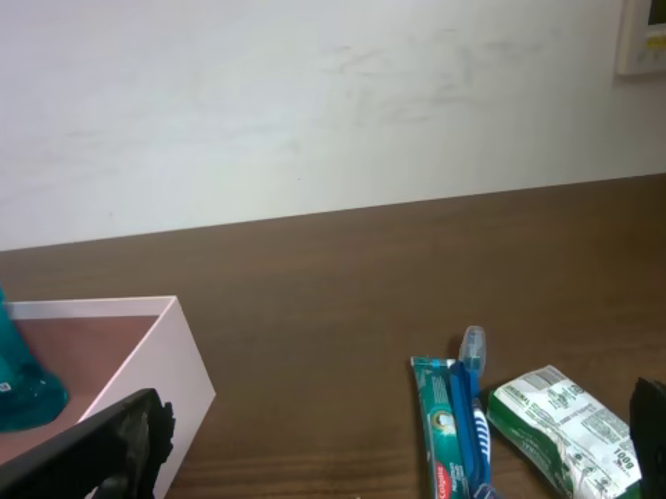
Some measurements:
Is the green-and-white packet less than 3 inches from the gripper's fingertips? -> No
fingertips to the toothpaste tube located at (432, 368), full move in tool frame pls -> Right: 1.4 inches, then down: 5.7 inches, then forward: 7.5 inches
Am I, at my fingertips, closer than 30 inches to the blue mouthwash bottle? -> Yes
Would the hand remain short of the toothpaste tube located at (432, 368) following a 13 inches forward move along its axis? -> No
